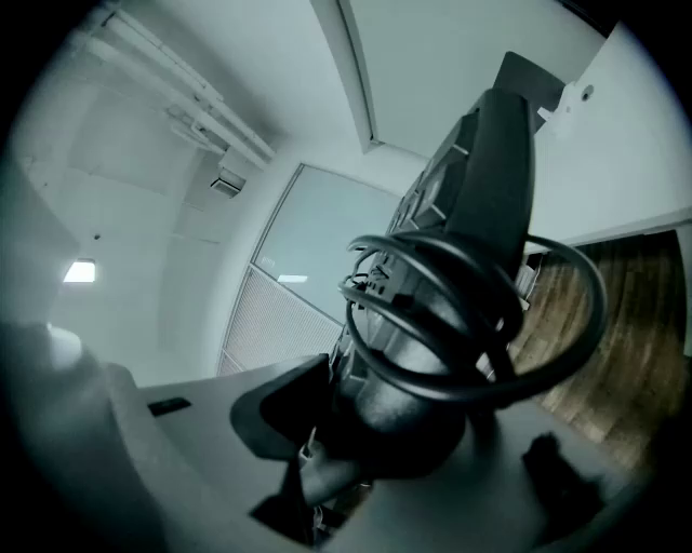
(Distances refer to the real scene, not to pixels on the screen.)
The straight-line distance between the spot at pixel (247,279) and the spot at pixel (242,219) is 15.0 inches.
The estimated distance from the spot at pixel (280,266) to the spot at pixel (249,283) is 9.0 inches.
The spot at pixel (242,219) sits 35.4 inches from the camera.
